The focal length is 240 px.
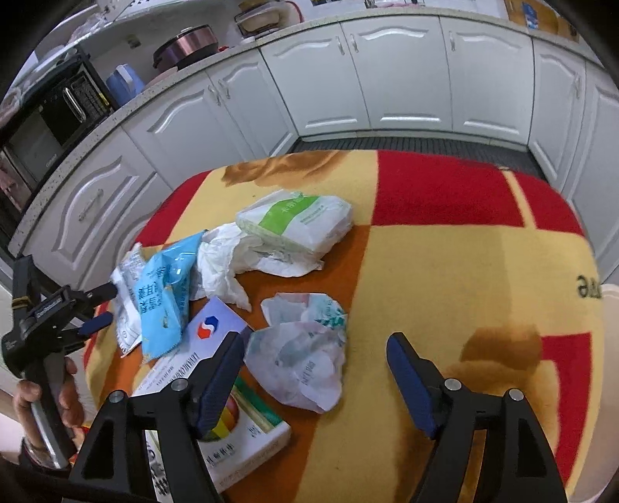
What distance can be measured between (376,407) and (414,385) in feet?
0.135

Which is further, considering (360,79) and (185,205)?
(360,79)

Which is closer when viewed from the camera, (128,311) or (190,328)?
(190,328)

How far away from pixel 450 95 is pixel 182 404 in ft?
4.434

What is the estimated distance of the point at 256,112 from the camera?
944 mm

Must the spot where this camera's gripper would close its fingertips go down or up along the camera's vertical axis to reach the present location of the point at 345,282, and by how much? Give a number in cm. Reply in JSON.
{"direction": "up", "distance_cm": 3.2}

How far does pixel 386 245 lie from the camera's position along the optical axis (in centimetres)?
15.8

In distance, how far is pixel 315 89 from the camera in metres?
0.990

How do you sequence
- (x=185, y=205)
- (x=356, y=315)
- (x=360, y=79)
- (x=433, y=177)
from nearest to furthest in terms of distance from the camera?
(x=356, y=315) < (x=433, y=177) < (x=185, y=205) < (x=360, y=79)

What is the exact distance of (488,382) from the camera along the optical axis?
3.61 inches

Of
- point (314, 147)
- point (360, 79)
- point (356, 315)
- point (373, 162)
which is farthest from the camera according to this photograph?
point (314, 147)

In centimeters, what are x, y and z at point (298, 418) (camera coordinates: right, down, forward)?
(-0.7, 8.1, 11.8)

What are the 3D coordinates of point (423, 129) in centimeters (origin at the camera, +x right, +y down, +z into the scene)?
(59.7, -77.7, 100.2)

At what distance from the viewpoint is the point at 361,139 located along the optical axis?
3.878 ft

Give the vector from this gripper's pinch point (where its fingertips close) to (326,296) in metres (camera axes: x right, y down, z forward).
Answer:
(0.007, -0.024, 0.003)

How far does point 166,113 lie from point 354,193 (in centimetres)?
78.9

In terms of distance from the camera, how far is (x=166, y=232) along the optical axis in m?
0.285

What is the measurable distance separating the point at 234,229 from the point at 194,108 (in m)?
0.820

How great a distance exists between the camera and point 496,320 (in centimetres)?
10.6

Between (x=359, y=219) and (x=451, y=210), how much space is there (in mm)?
73

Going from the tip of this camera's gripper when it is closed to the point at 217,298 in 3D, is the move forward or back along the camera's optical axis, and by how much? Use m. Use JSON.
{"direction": "forward", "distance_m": 0.032}

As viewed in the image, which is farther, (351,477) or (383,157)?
(383,157)

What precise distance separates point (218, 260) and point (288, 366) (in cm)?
8.8

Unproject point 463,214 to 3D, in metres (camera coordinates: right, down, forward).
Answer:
(0.114, -0.045, 0.149)

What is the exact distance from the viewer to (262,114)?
98.6cm

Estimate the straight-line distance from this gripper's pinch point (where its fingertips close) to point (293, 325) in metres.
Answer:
0.021

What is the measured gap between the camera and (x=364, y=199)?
0.615ft
